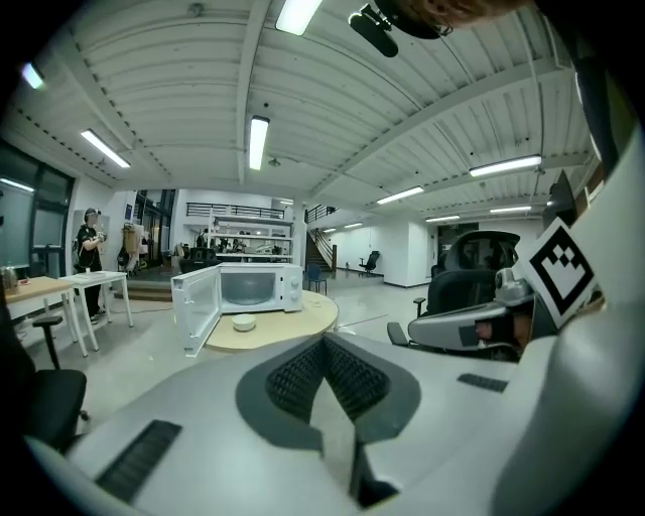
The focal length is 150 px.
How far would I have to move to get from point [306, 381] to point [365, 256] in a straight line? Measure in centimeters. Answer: 589.8
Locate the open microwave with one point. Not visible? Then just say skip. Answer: [252, 286]
